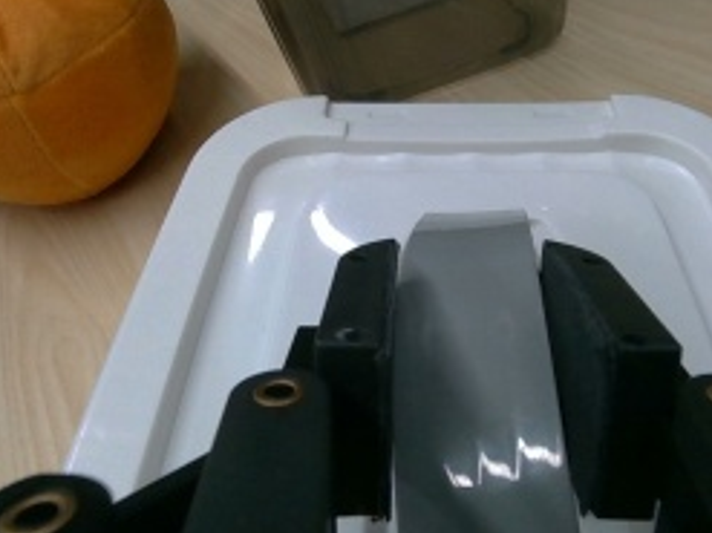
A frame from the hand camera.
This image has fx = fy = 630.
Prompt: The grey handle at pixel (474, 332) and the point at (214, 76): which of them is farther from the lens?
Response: point at (214, 76)

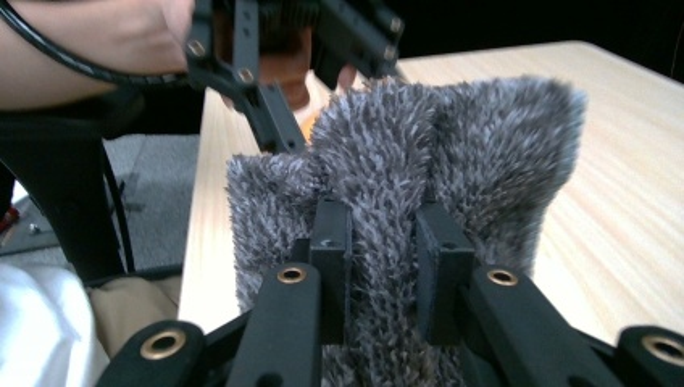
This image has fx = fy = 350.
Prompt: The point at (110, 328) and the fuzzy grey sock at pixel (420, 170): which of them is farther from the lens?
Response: point at (110, 328)

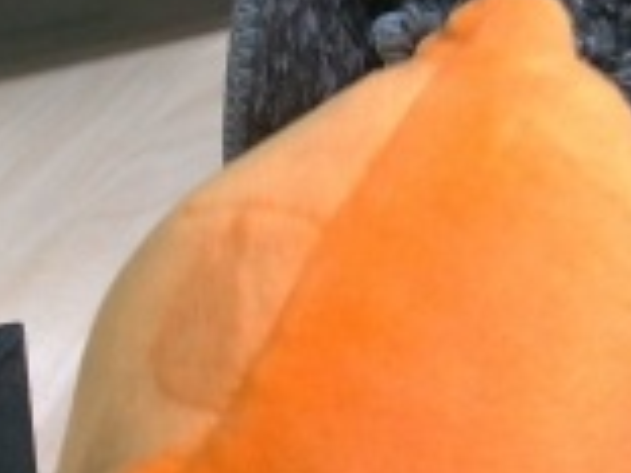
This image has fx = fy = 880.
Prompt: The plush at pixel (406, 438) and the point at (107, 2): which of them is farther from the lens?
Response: point at (107, 2)

